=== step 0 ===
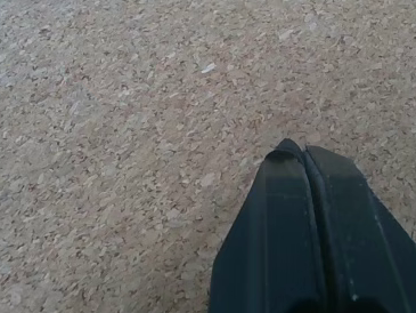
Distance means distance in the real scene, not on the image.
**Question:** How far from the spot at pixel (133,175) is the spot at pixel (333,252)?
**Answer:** about 6.1 cm

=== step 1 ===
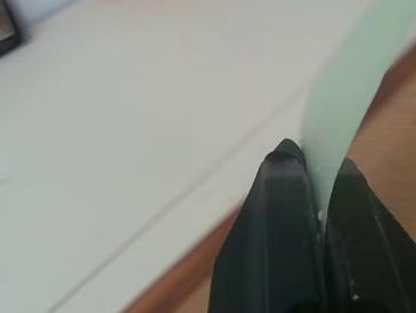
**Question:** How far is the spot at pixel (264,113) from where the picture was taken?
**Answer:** about 29.9 cm

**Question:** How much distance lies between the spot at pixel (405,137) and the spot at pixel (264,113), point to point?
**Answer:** about 10.0 cm

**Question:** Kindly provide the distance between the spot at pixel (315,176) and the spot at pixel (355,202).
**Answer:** about 1.0 cm

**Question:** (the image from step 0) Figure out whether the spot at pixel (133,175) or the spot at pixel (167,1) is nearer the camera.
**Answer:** the spot at pixel (133,175)

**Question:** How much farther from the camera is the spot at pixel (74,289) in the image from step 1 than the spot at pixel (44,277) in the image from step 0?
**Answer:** 14.5 cm

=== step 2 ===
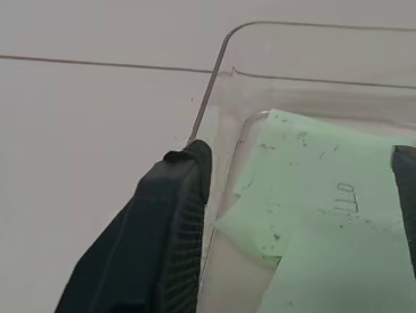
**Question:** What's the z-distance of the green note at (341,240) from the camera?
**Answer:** about 17.8 cm

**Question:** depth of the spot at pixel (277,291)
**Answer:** about 17.2 cm

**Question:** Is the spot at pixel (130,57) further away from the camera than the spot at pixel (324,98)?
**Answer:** yes

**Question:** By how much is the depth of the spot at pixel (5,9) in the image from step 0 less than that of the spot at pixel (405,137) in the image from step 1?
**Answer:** 7.0 cm

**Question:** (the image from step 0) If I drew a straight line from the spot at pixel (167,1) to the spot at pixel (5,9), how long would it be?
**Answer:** about 5.5 cm

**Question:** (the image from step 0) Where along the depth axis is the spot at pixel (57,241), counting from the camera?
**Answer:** about 10.6 cm

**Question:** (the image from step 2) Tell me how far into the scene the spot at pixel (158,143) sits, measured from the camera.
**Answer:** about 23.4 cm

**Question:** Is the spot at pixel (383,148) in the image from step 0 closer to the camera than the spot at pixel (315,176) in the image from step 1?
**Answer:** no

